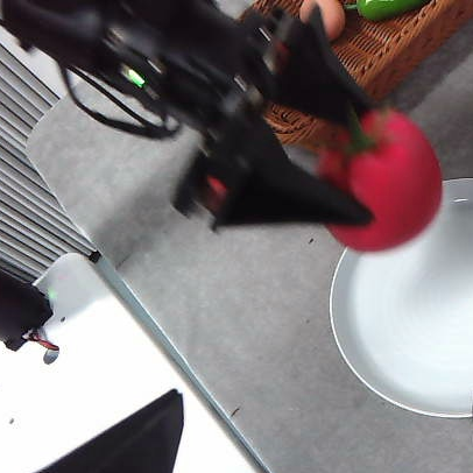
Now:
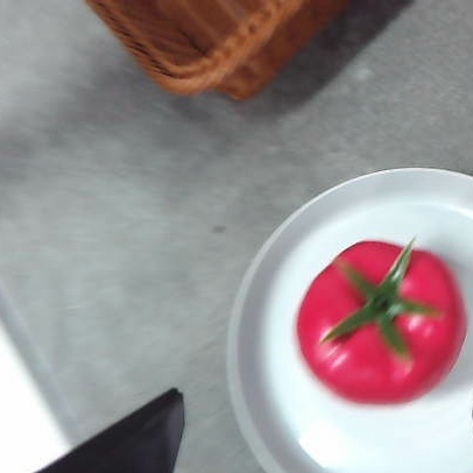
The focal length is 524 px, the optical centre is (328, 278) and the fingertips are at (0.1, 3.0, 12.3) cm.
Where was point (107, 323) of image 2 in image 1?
[232, 313]
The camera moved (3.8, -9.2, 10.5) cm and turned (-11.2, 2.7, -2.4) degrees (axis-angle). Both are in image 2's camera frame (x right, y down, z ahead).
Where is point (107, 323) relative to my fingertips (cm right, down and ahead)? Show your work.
In image 1: (232, 313)
Lens distortion: small
Without the rotation = (232, 313) rotated by (11.2, -2.7, 2.4) degrees = (206, 205)
Disparity in y = 205 - 323 = -118 px
Pixels from centre = 205 - 278 = -73 px
Depth = (focal length * move down - pixels from centre * move ahead) / disparity = (524 * (-9.2) - (-73) * 10.5) / (-118) = (-4820.8 - (-766.5)) / (-118) = -4054.3 / (-118) = 34.4 cm
Right of the camera = (x - centre x) * depth / focal length = (107 - 328) * 34.4 / 524 = -14.5 cm
Down from the camera = (y - centre y) * depth / focal length = (323 - 278) * 34.4 / 524 = 3.0 cm
From the fingertips = (right, down, depth) - fingertips = (-14.5, 3.0, 34.4) - (0.1, 3.0, 12.3) = (-14.6, 0.0, 22.1) cm
Is that point where the fingertips would close? no
